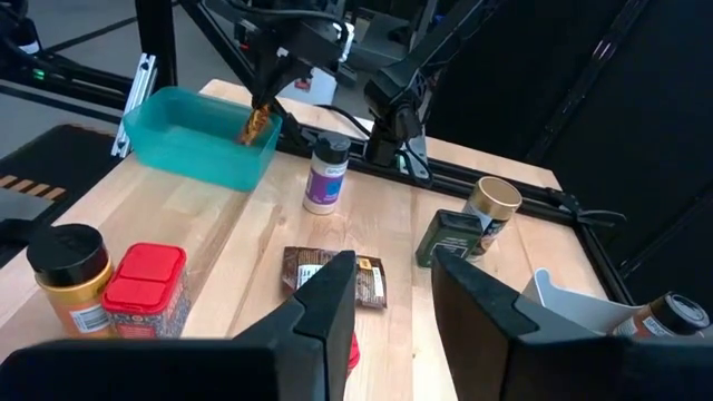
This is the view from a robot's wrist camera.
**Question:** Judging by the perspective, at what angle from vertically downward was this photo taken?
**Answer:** roughly 50°

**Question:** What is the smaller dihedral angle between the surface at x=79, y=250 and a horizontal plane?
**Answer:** roughly 1°

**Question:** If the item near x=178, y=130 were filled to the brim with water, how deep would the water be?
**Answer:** roughly 6 cm

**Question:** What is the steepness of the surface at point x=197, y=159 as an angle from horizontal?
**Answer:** roughly 87°

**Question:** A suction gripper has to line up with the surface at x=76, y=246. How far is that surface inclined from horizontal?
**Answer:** roughly 1°

